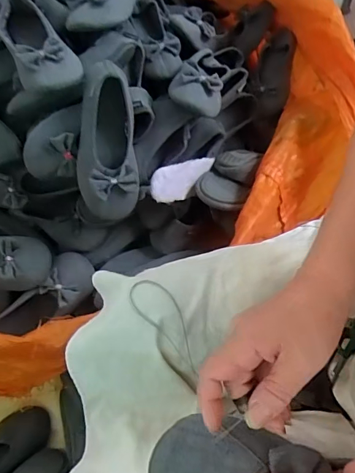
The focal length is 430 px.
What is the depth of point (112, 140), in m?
0.657
